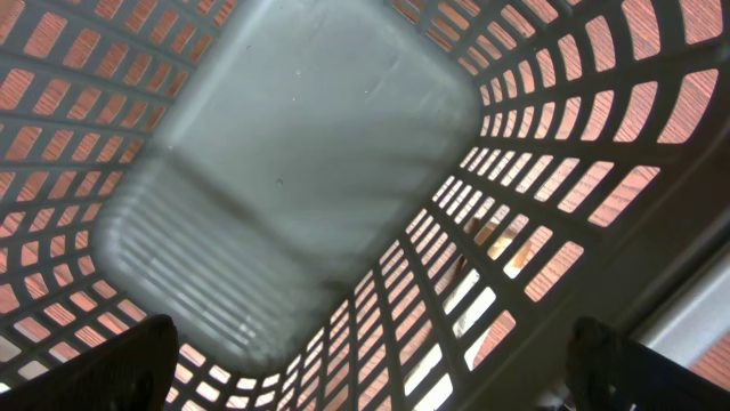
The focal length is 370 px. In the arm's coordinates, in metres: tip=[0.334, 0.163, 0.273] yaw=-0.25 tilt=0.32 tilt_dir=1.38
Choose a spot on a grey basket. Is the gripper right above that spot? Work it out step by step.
Grey basket: at (556, 233)
Going straight down, the gripper lands at: (371, 204)
Error right in the image ≈ 0.079 m
Error up in the image ≈ 0.015 m, ignoring height (the point only appears below the landing spot because of the viewpoint)
Image right, in the arm's axes = (cos(yaw), sin(yaw)) = (cos(-0.25), sin(-0.25)) = (0.969, -0.247)
Image up, in the arm's axes = (-sin(yaw), cos(yaw)) = (0.247, 0.969)
Move = error right × image right + error up × image up = 0.079 × (0.969, -0.247) + 0.015 × (0.247, 0.969) = (0.080, -0.005) m
Goal = tip + move = (0.334, 0.163) + (0.080, -0.005) = (0.414, 0.158) m
Length of the move = √(0.080² + (-0.005)²) = 0.080 m
Lined up (within 0.02 m)? 0.080 ≥ 0.02, so no
